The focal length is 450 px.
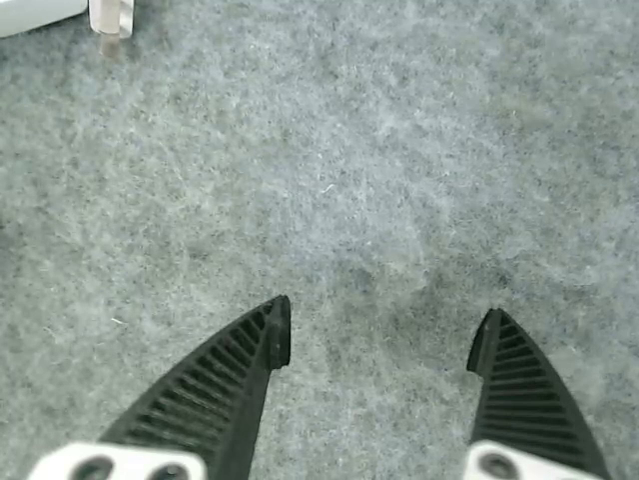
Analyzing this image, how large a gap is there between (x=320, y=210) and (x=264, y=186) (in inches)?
0.95

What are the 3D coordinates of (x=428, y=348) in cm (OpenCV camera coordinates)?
(3.7, 4.0, 16.8)

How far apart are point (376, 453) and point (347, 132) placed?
0.398ft

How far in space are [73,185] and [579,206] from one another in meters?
0.197

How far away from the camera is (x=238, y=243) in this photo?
6.76 inches

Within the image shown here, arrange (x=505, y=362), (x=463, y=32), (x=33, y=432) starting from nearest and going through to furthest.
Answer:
(x=505, y=362)
(x=33, y=432)
(x=463, y=32)

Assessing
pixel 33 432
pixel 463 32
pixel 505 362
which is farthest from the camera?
pixel 463 32

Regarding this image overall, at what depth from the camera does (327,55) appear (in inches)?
7.24

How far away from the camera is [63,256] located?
169mm

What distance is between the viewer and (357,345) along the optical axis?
0.167m

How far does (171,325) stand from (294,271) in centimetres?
4.9

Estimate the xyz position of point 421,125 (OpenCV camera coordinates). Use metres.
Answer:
(0.037, -0.046, 0.181)

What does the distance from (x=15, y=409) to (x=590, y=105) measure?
24.9cm

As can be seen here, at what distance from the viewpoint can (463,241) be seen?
0.173 metres

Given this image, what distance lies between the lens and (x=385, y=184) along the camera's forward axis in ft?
0.580

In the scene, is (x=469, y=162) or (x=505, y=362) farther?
(x=469, y=162)

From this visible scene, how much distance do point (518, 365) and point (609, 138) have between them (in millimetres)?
126

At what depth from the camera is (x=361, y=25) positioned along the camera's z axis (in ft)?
0.611

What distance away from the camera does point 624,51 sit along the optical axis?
0.618 feet

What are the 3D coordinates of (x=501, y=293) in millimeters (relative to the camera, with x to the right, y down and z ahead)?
(65, 20, 172)

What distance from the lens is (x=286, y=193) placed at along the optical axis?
0.574 feet

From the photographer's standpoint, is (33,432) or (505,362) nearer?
(505,362)
